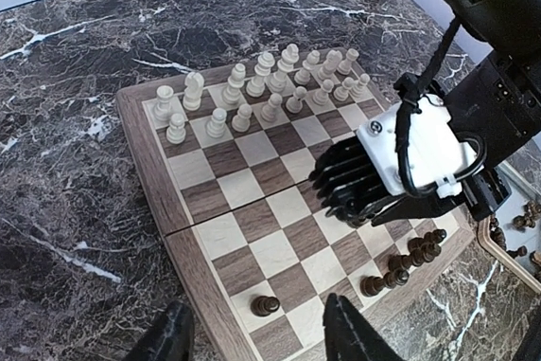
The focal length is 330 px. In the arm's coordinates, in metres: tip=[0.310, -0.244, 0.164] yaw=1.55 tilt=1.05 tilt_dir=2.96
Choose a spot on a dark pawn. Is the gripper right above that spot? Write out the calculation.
Dark pawn: at (263, 306)
Spot straight below the gripper: (207, 327)
Gap right in the picture: about 0.033 m
Gap up in the picture: about 0.014 m
Picture right, in the arm's axes = (cos(yaw), sin(yaw)) = (cos(1.55), sin(1.55)) = (0.021, 1.000)
Picture up, in the arm's axes = (-sin(yaw), cos(yaw)) = (-1.000, 0.021)
Move = gap right * picture right + gap up * picture up = 0.033 * (0.021, 1.000) + 0.014 * (-1.000, 0.021) = (-0.013, 0.033) m
Goal = tip + move = (0.310, -0.244) + (-0.013, 0.033) = (0.297, -0.211) m
Length of the move = sqrt((-0.013)^2 + 0.033^2) = 0.035 m
Lined up (within 0.02 m)? 0.035 >= 0.02, so no
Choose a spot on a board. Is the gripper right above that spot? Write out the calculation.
Board: at (246, 230)
Spot straight below the gripper: (207, 327)
Gap right in the picture: about 0.026 m
Gap up in the picture: about 0.074 m
Picture right, in the arm's axes = (cos(yaw), sin(yaw)) = (cos(1.55), sin(1.55)) = (0.021, 1.000)
Picture up, in the arm's axes = (-sin(yaw), cos(yaw)) = (-1.000, 0.021)
Move = gap right * picture right + gap up * picture up = 0.026 * (0.021, 1.000) + 0.074 * (-1.000, 0.021) = (-0.073, 0.028) m
Goal = tip + move = (0.310, -0.244) + (-0.073, 0.028) = (0.237, -0.216) m
Length of the move = sqrt((-0.073)^2 + 0.028^2) = 0.078 m
Lined up (within 0.02 m)? 0.078 >= 0.02, so no
